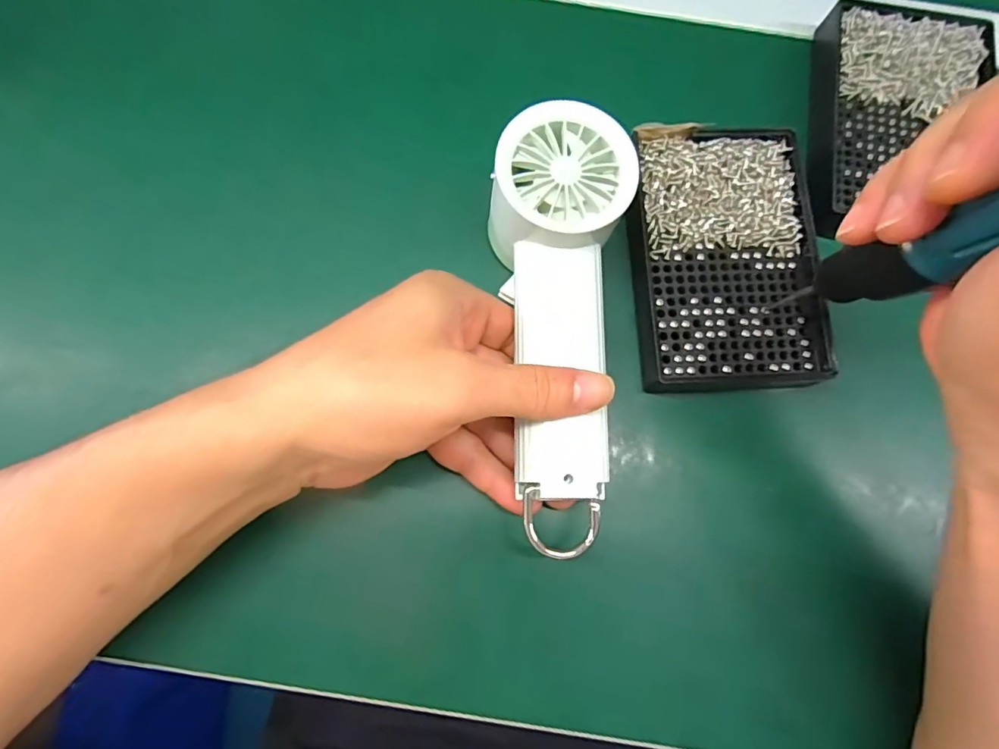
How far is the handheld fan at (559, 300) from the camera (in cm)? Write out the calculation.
Edges: (576, 101), (530, 545)
Actual span ≈ 20.2 cm
Span in the image = √((576 − 530)² + (545 − 101)²) = 446 px
Focal length ≈ 510 px
Depth = focal length × actual span ÷ span in the image = 510 × 20.2 ÷ 446 = 23.1 cm
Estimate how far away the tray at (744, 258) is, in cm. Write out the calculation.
Edges: (731, 129), (731, 390)
Actual span ≈ 13.6 cm
Span in the image = 390 − 129 = 261 px
Depth = focal length × actual span ÷ span in the image = 510 × 13.6 ÷ 261 = 26.6 cm
